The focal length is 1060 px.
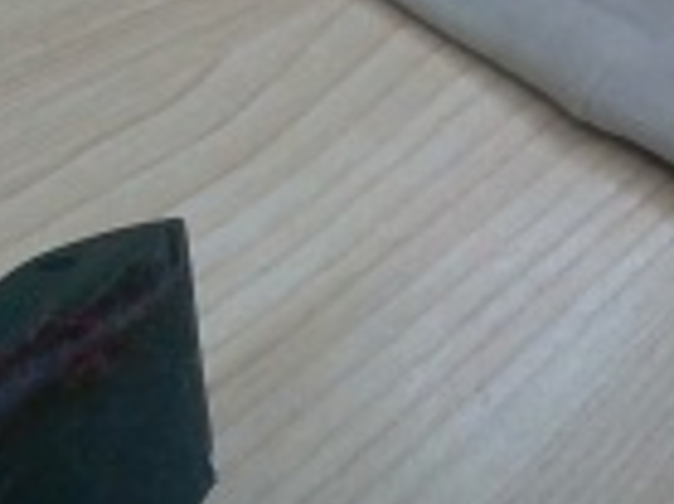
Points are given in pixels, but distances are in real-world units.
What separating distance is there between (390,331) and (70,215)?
0.05m

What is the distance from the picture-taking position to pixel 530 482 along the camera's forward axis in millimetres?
128

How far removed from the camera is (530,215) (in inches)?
6.12

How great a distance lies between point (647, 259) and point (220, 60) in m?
0.08

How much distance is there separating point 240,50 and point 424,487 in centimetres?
8.8

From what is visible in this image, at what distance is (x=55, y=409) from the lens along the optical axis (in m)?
0.07

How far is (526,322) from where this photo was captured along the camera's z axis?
14.4 centimetres

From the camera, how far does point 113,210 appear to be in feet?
0.54

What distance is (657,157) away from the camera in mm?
161

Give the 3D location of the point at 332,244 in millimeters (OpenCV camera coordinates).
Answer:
(0, -1, 157)

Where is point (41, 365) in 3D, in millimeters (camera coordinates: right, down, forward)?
(-18, 7, 72)

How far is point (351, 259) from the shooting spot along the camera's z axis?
0.507 feet

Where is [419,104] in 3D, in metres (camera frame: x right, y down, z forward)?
(0.014, -0.024, 0.174)

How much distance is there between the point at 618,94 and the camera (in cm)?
16.8

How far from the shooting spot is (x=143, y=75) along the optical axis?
0.18 metres
